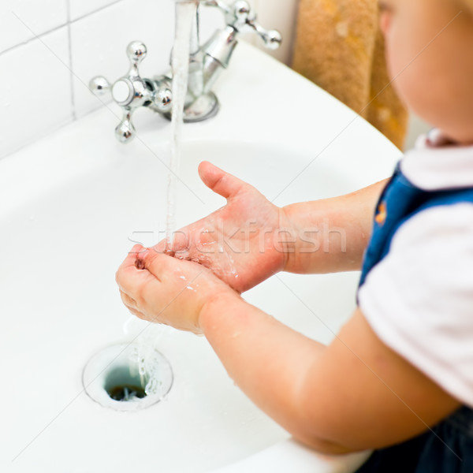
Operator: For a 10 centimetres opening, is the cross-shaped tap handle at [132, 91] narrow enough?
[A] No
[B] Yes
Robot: B
